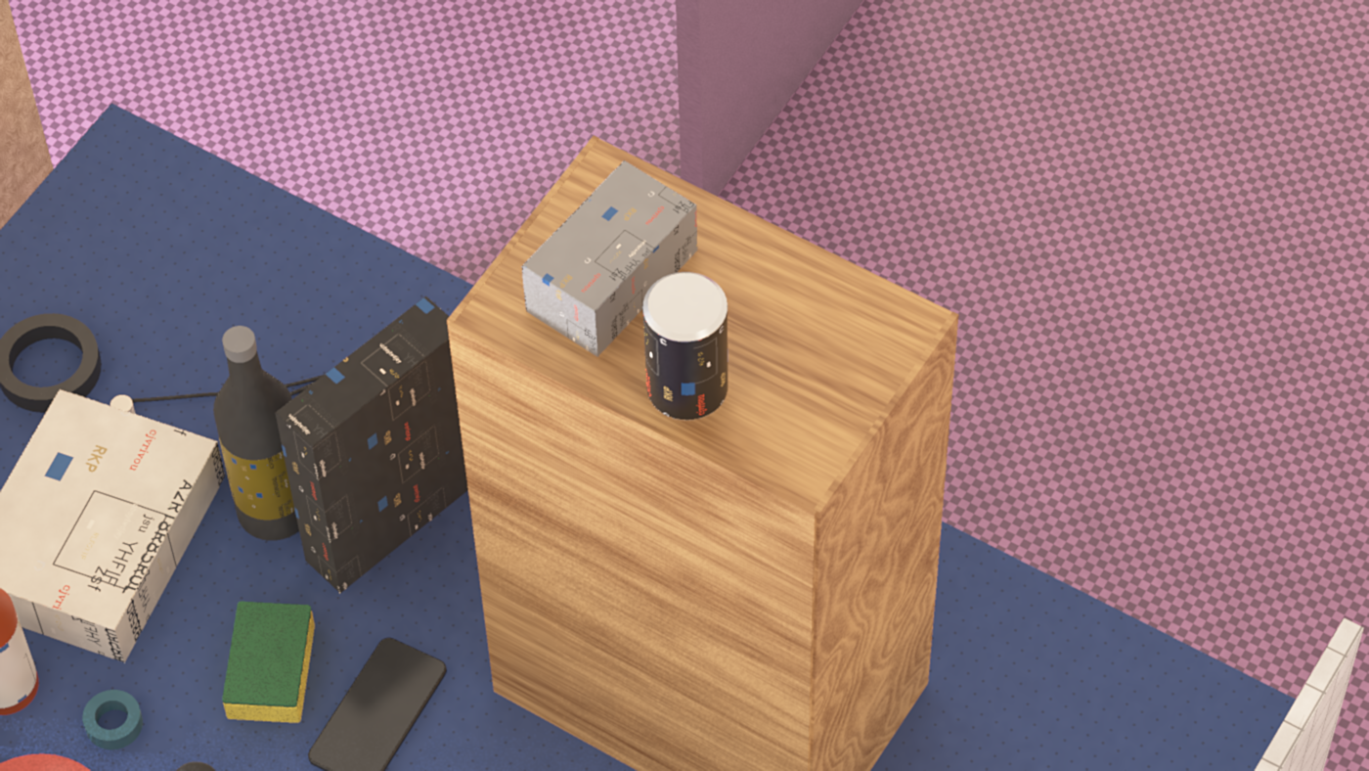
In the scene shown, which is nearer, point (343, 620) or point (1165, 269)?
point (343, 620)

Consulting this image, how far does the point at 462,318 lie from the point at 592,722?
589 millimetres

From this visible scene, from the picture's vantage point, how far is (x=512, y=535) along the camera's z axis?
319.6 cm

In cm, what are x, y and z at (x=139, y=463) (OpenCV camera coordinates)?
(-53.9, 7.7, 355.8)

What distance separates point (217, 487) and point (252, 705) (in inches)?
10.60

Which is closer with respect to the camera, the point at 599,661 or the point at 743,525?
the point at 743,525

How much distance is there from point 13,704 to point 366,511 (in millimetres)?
387

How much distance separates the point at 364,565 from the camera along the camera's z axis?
3.546 meters

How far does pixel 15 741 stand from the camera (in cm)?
346.3

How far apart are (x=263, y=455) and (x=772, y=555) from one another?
2.290 ft

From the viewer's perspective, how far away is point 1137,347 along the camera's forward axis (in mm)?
4713

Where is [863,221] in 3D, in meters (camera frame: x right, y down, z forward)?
(0.241, -0.220, 4.833)

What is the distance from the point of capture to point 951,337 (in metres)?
2.971

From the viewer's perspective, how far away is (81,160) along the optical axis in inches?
151.46

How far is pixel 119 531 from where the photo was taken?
351.4 centimetres

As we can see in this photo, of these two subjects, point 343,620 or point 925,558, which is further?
point 343,620

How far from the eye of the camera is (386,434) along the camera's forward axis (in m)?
3.413
